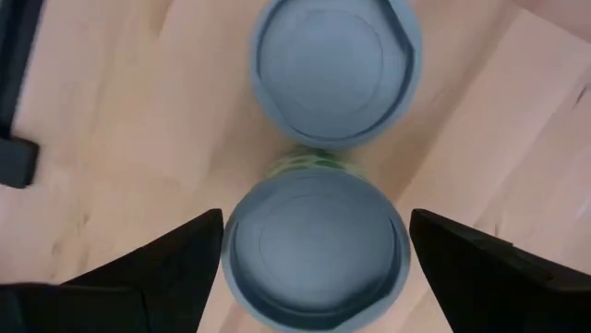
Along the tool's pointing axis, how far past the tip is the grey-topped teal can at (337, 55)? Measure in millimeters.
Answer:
22 mm.
